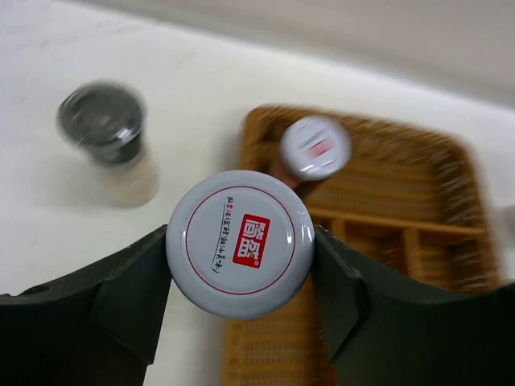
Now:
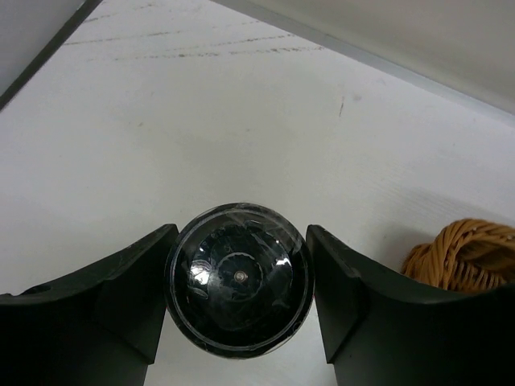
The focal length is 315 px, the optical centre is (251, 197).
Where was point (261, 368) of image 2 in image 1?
hidden
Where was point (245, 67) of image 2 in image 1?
[101, 46]
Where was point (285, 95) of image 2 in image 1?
[138, 61]
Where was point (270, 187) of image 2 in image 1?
hidden
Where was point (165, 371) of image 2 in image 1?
[88, 260]
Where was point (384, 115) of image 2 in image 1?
[213, 63]
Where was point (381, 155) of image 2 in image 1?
[216, 90]
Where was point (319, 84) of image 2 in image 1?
[162, 49]
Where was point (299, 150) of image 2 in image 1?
[156, 97]
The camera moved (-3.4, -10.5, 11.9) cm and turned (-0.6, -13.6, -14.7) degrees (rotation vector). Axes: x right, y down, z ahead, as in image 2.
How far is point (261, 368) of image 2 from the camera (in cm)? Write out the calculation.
Same point in image 1: hidden, so can't triangulate
Depth ≈ 23.8 cm
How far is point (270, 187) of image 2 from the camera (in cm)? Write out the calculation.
Same point in image 1: hidden, so can't triangulate
Depth ≈ 28.5 cm
